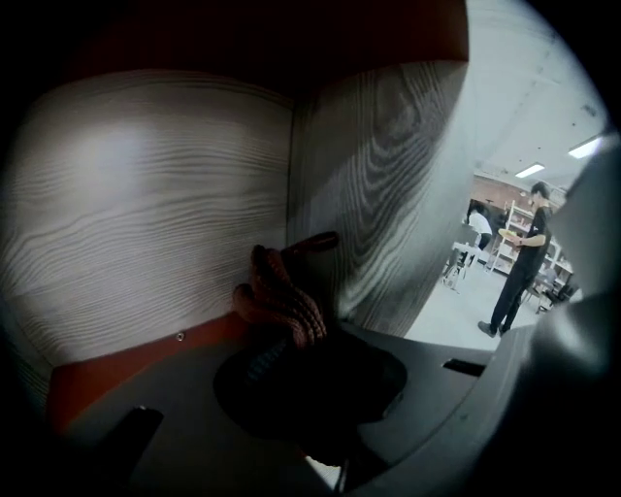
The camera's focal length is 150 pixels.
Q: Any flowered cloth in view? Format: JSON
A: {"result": false}
Q: Do you see a bunched reddish-brown cloth anywhere? Format: JSON
A: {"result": true}
